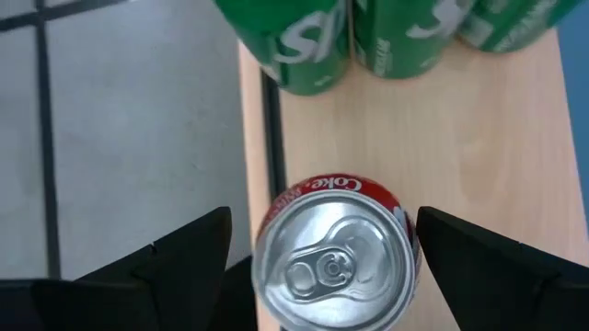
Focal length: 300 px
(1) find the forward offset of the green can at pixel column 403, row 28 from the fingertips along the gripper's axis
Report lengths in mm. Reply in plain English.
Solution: In the pointing direction, the distance still to close between the jaws and the green can at pixel column 403, row 28 is 55 mm.
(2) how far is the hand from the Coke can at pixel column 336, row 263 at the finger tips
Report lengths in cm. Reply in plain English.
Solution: The Coke can at pixel column 336, row 263 sits 2.2 cm from the gripper's fingertips.
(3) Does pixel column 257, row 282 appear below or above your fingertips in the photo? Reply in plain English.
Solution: Pixel column 257, row 282 appears below the fingertips in the photo.
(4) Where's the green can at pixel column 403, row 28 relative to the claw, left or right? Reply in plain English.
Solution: With the gripper as reference, the green can at pixel column 403, row 28 sits to the right.
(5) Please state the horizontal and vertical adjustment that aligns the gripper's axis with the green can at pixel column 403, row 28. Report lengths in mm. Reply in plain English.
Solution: To line the gripper up with the green can at pixel column 403, row 28 in its own frame, it should move 39 mm to the right and 70 mm up.
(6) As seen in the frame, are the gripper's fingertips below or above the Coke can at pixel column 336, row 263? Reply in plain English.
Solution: In the frame, the gripper's fingertips are above the Coke can at pixel column 336, row 263.
